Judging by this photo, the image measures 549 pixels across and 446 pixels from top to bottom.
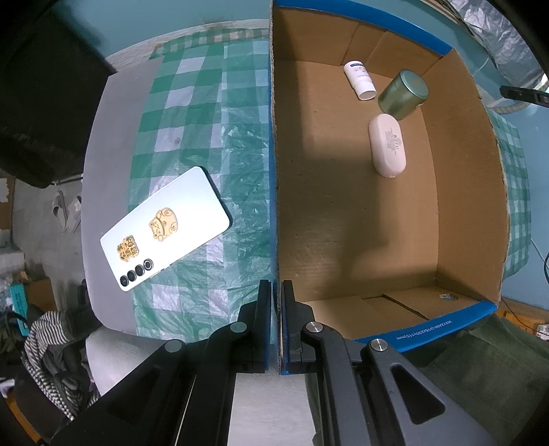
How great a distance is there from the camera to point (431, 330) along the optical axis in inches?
4.35

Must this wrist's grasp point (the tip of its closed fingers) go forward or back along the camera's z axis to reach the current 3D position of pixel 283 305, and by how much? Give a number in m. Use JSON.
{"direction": "back", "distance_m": 0.033}

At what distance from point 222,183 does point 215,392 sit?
0.627 feet

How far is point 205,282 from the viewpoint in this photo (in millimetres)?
209

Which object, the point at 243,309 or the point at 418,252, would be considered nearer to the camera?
the point at 243,309

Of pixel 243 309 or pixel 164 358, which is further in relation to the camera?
pixel 243 309

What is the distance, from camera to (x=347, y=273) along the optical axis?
21.2 centimetres

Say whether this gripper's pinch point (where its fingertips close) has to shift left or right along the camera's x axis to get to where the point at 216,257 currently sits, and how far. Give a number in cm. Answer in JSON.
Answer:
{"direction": "left", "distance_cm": 5.8}

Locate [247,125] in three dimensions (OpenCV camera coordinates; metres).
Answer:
(-0.028, -0.114, 0.208)

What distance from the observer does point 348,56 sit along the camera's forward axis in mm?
187

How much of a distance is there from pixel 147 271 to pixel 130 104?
225mm

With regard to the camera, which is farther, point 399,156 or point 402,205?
point 402,205

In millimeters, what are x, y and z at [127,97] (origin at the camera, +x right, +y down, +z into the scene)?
(-208, -189, 200)

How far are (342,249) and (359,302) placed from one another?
0.058m

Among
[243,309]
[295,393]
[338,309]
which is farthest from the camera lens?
[295,393]

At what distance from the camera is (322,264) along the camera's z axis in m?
0.210

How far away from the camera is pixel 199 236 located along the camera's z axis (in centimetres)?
20.4

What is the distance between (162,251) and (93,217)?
0.123 metres

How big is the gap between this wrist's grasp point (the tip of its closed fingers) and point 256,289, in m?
0.086

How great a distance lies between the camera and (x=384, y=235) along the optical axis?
0.213 m

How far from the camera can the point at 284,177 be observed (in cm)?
20.8

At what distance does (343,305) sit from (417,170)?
190mm

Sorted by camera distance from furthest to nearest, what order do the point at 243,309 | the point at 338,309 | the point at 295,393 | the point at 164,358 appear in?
1. the point at 295,393
2. the point at 338,309
3. the point at 243,309
4. the point at 164,358

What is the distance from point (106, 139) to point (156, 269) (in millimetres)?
194

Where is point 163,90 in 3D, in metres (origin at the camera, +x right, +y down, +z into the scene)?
(-0.144, -0.183, 0.203)

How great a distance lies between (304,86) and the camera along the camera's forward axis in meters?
0.208

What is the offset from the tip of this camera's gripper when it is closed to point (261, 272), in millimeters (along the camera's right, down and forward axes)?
(-12, 8, 81)
